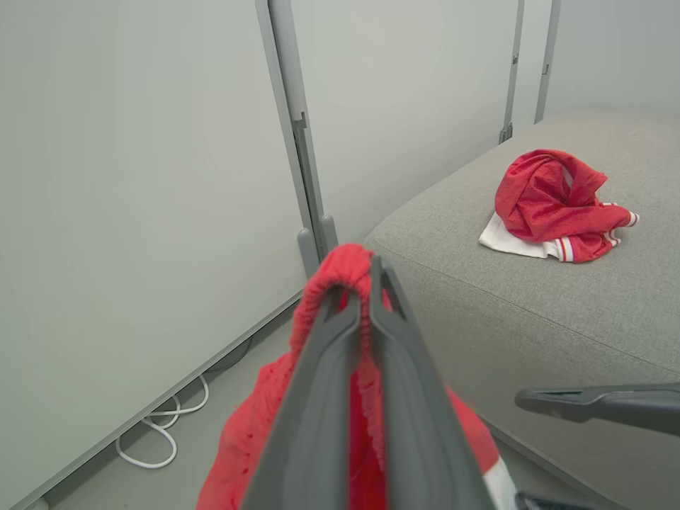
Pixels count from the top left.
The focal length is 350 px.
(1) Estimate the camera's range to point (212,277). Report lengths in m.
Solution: ~0.721 m.
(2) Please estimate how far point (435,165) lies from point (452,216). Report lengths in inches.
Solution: ~26.1 in.
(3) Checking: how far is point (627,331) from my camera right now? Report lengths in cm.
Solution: ~34.8 cm.
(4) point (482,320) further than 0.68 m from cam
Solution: Nope.
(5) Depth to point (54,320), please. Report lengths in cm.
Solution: ~55.0 cm.
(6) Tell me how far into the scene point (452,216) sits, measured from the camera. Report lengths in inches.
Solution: ~22.6 in.
